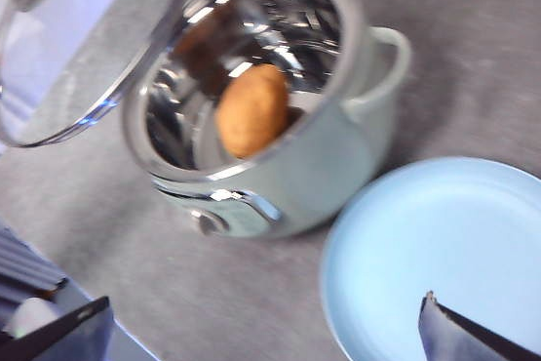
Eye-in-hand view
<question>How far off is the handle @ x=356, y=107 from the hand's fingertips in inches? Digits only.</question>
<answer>9</answer>
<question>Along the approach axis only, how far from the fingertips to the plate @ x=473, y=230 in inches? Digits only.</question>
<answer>9</answer>
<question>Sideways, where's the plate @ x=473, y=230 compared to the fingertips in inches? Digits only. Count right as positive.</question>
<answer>+7</answer>
